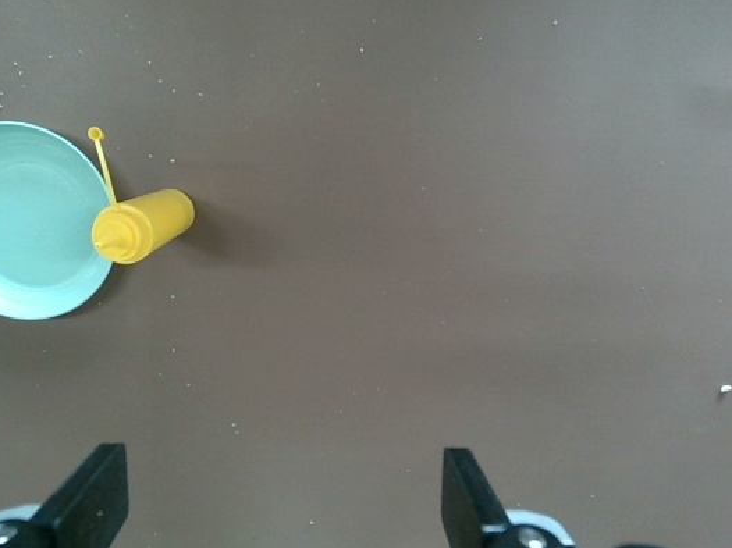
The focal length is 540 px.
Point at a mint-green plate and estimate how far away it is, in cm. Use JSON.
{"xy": [13, 198], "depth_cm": 54.5}
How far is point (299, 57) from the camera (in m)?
0.517
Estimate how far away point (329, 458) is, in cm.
60.6
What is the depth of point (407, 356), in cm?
57.9
